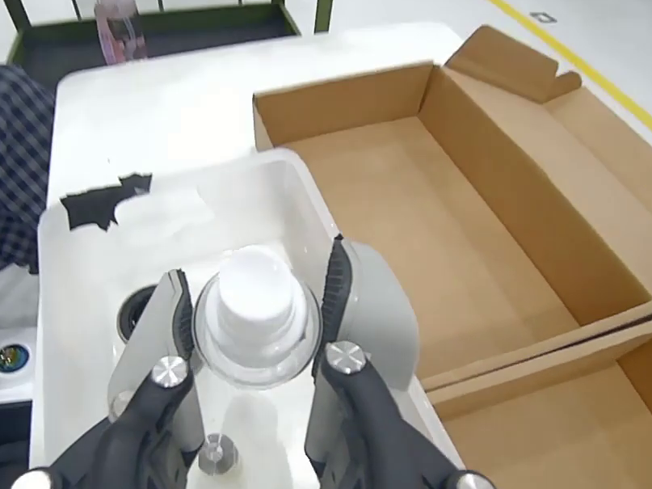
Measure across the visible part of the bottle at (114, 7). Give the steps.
Physical size ≈ 8.6 cm
Edge pixels: (94, 11), (136, 3)
Size in the image = sqrt((136 - 94)^2 + (11 - 3)^2) = 43 px
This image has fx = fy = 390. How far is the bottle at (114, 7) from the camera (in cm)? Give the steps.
Depth = focal length * physical size / size in the image = 390 * 8.6 / 43 = 78.0 cm
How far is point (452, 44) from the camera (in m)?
0.559
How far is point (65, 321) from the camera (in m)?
0.257
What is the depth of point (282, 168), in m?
0.297
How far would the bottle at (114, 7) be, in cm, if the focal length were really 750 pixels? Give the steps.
Depth = focal length * physical size / size in the image = 750 * 8.6 / 43 = 150.0 cm
